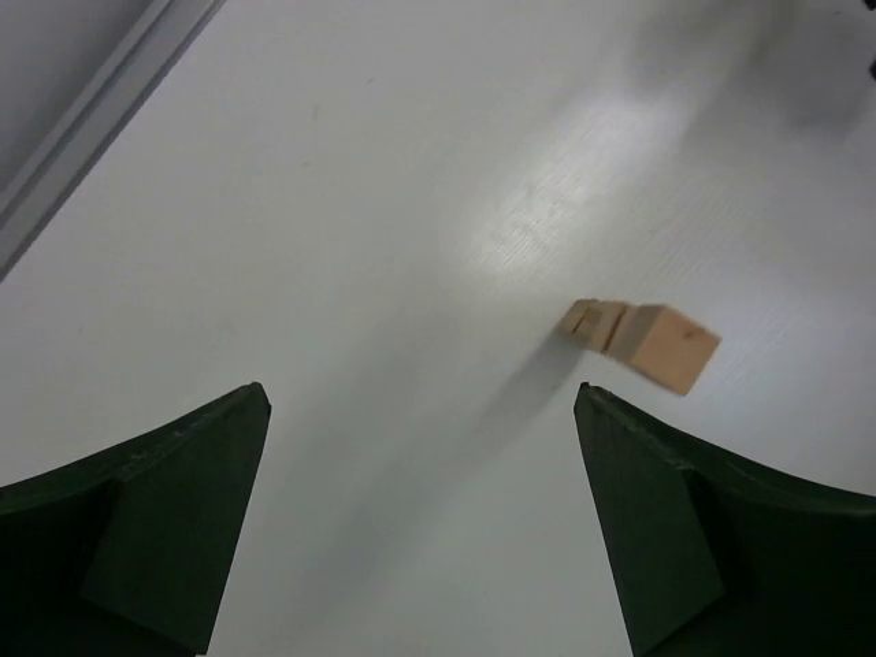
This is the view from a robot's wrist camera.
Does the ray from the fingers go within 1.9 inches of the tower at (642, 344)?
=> No
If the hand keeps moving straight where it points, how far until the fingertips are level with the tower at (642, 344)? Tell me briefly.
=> The gripper's remaining advance to be level with the tower at (642, 344) is 2.3 inches.
